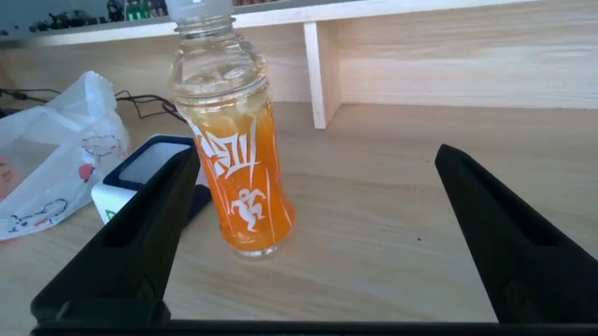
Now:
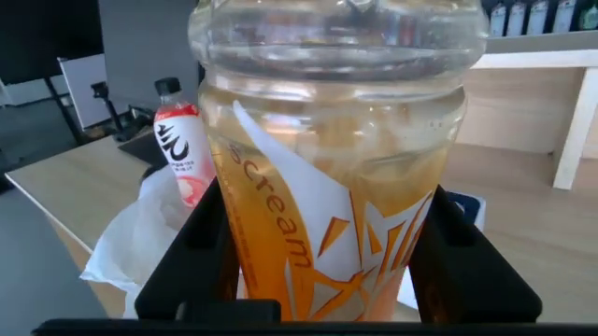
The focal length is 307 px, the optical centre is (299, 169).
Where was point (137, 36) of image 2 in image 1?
out of view
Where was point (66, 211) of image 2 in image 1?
out of view
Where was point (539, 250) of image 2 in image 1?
hidden
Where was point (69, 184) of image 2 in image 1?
out of view
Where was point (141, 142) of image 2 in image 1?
out of view
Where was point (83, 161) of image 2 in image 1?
out of view
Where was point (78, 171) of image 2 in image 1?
out of view
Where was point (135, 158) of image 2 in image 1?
out of view
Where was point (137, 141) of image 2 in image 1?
out of view
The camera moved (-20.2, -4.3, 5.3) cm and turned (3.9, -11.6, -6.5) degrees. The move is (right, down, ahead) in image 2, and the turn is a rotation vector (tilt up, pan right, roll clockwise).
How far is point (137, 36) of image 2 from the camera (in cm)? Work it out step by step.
In image 1: out of view, so can't triangulate
Estimated depth ≈ 60.8 cm
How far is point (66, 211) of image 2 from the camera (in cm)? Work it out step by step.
In image 1: out of view, so can't triangulate
Estimated depth ≈ 50.2 cm
